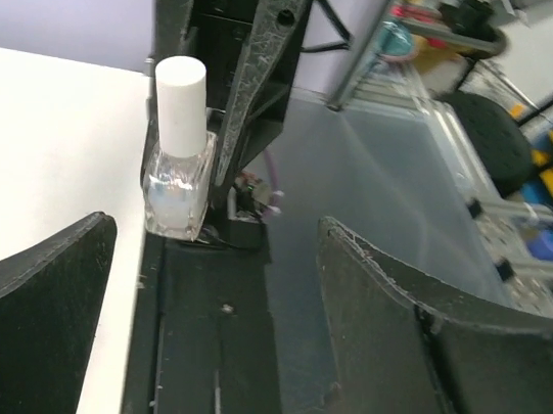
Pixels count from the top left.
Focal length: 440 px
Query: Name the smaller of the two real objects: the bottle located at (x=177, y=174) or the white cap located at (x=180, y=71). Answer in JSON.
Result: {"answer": "white cap"}
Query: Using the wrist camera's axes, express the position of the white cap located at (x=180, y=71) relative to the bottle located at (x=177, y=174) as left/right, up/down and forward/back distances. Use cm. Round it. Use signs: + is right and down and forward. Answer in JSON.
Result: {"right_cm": 0, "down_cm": -3, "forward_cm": -2}
